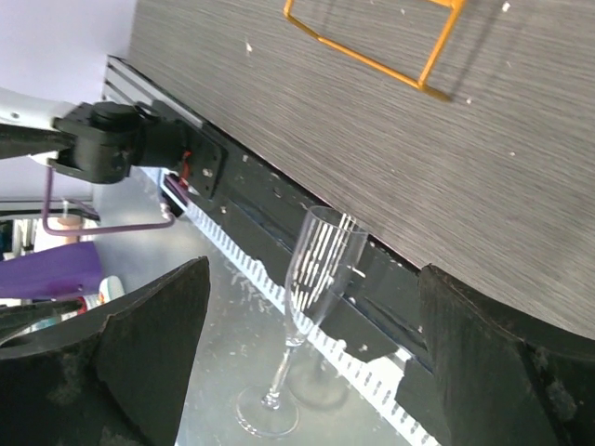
Out of pixel (566, 421) and pixel (344, 33), which is closer in? Use a full sentence.
Answer: From the camera's viewpoint, the closer of pixel (566, 421) and pixel (344, 33) is pixel (566, 421).
Let me know whether pixel (193, 216) is farther from the camera than 0.43 m. Write 1 for yes and 0 for no.
Answer: 1
What distance is pixel (301, 45) from the camera at (meters)? A rough figure will do. Use a full sentence.
Answer: Pixel (301, 45) appears at a camera distance of 0.39 m.
How much distance separates the camera from pixel (561, 378) (meters)? A rough figure will do. Use a full sentence.
Answer: The picture puts pixel (561, 378) at a depth of 0.06 m.
Could you check which is nearer to the camera, pixel (74, 57) or pixel (290, 99)? Use a full sentence.
Answer: Looking at pixel (74, 57) and pixel (290, 99), what sits nearer the lens is pixel (290, 99).
